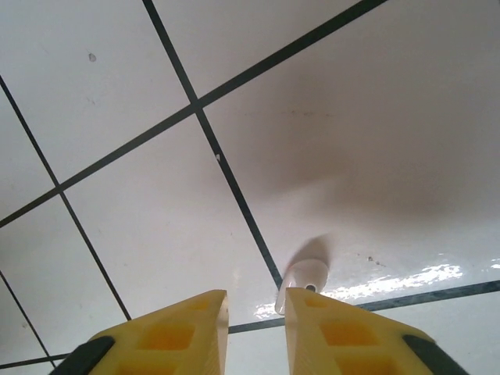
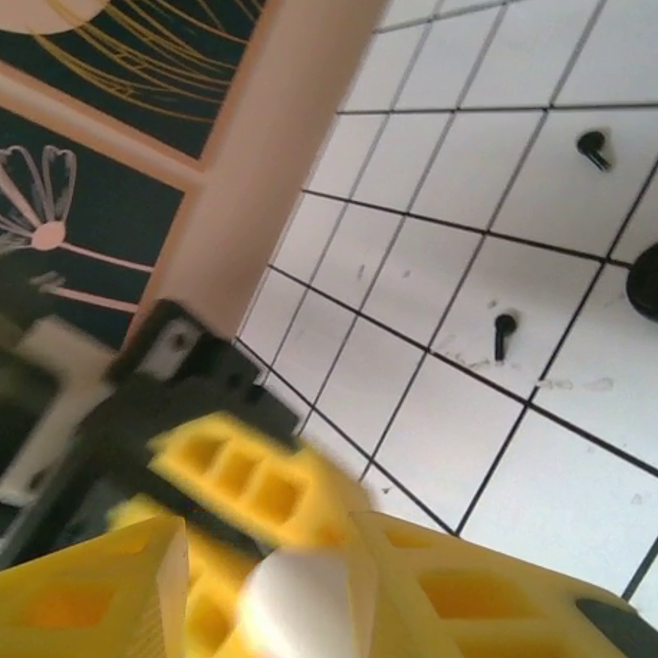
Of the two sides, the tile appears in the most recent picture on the right.
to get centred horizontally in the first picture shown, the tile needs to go right.
